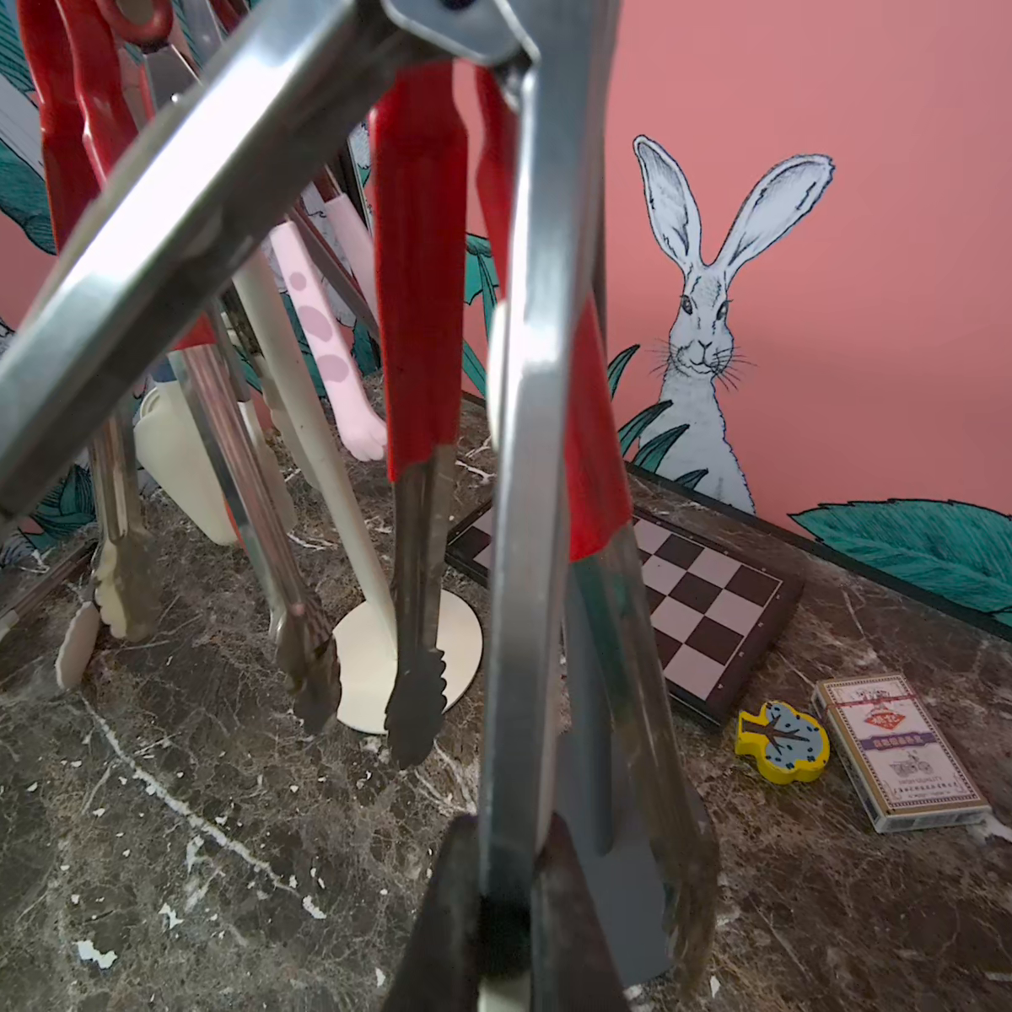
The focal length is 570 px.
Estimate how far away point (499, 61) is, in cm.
6.2
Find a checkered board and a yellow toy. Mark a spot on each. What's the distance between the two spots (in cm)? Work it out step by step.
Checkered board: pixel (720, 605), depth ≈ 44.3 cm
Yellow toy: pixel (783, 735), depth ≈ 37.7 cm
Offset across the image ≈ 7.3 cm
Depth offset = 44.3 - 37.7 = 6.6 cm
Straight-line distance = sqrt(offset across the image^2 + depth offset^2) = sqrt(7.3^2 + 6.6^2) = 9.8 cm
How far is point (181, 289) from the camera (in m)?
0.076
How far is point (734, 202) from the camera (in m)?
0.462
